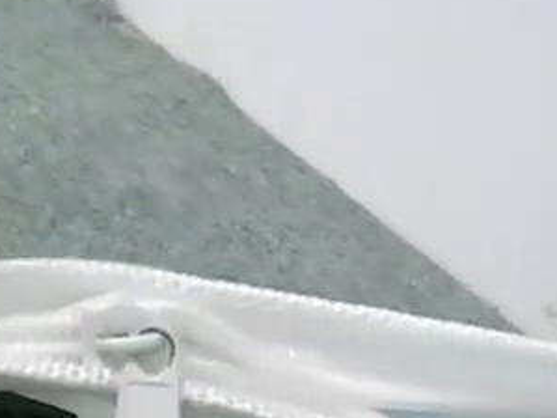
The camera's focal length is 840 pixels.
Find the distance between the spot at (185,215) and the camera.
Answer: 0.434 meters
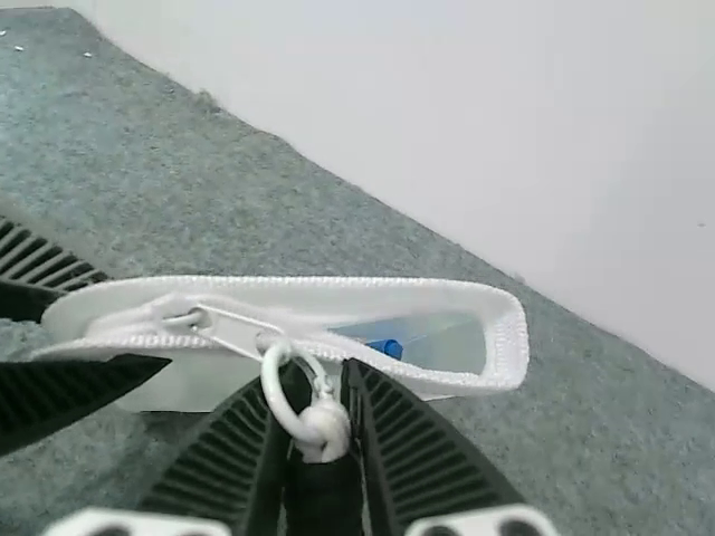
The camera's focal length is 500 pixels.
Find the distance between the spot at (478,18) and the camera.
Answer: 0.422 meters
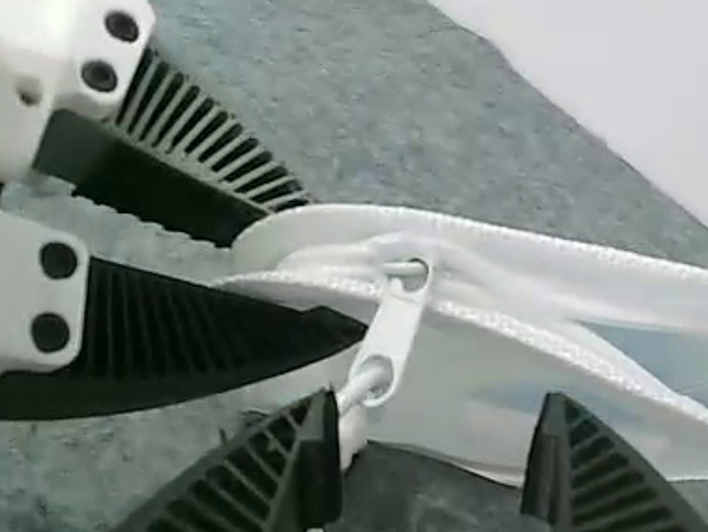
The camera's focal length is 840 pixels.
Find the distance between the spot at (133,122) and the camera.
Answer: 0.166 meters
